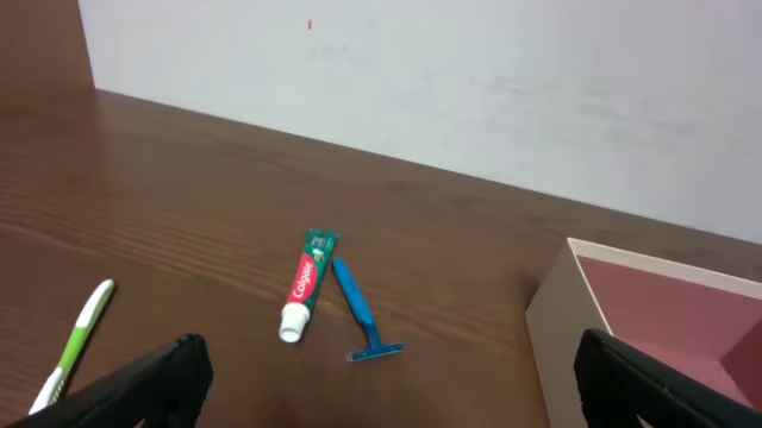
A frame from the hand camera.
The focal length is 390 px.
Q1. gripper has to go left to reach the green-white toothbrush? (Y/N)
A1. Y

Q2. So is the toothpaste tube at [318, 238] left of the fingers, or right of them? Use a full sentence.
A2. The toothpaste tube is positioned to the gripper's left.

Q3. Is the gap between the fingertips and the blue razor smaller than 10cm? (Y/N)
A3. N

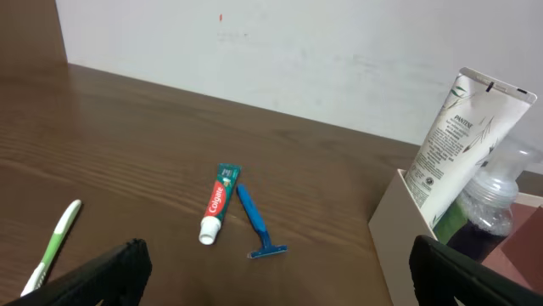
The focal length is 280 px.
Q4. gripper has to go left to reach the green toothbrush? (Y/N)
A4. Y

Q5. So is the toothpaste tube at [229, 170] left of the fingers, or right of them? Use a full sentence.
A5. The toothpaste tube at [229, 170] is positioned to the gripper's left.

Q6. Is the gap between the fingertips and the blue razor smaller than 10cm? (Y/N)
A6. N

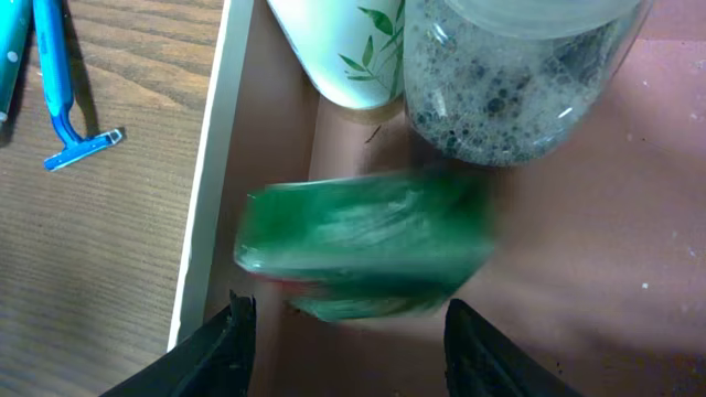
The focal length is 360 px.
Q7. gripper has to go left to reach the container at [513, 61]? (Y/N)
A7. N

